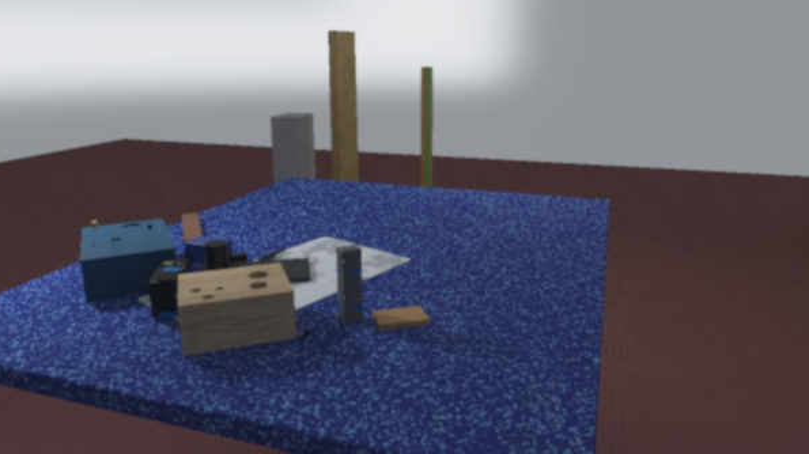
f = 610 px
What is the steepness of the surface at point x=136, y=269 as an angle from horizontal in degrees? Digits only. 90
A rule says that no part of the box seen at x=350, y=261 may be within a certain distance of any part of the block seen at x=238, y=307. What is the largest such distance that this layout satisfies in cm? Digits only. 6
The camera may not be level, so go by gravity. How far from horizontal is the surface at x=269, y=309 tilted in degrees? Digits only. 90
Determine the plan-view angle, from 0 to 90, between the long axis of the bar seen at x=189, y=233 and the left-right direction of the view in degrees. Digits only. 69
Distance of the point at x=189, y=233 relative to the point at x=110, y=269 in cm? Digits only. 29
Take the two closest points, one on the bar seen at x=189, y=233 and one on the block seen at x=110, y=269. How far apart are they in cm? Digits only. 4
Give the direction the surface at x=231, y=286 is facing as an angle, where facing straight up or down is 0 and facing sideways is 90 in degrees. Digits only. 0
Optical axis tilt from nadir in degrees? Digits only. 73
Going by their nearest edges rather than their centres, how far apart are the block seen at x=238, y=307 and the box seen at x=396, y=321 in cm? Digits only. 11
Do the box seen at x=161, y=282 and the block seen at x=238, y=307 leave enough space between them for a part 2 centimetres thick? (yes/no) no
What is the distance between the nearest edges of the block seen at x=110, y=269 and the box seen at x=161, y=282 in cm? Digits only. 2
